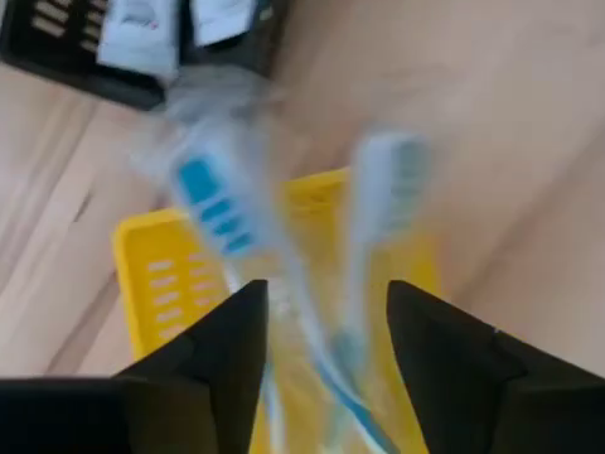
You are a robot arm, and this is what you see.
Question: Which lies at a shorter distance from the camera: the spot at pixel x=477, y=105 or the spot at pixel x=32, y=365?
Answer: I'd say the spot at pixel x=477, y=105.

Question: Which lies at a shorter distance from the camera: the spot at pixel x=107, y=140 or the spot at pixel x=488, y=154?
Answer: I'd say the spot at pixel x=488, y=154.

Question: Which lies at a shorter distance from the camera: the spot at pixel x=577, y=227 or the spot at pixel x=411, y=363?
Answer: I'd say the spot at pixel x=411, y=363.

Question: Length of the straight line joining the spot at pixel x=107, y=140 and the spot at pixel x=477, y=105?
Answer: 18.6 cm

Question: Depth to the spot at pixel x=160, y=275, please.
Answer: Maybe 15.2 cm.

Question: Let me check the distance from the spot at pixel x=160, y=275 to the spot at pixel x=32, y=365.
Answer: Looks like 16.1 cm.

